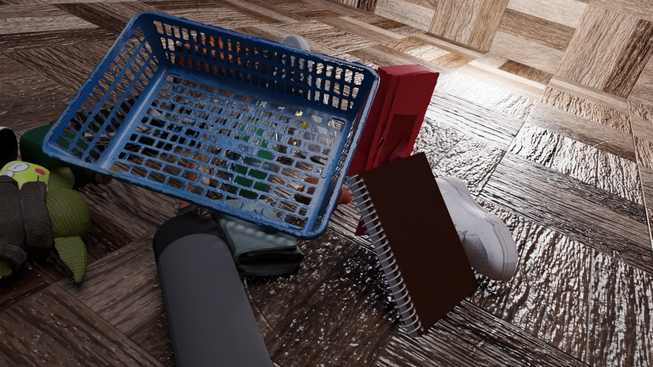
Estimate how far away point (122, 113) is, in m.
0.759
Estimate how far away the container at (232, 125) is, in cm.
62.1
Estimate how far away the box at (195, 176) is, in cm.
72.8
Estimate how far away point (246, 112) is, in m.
0.821
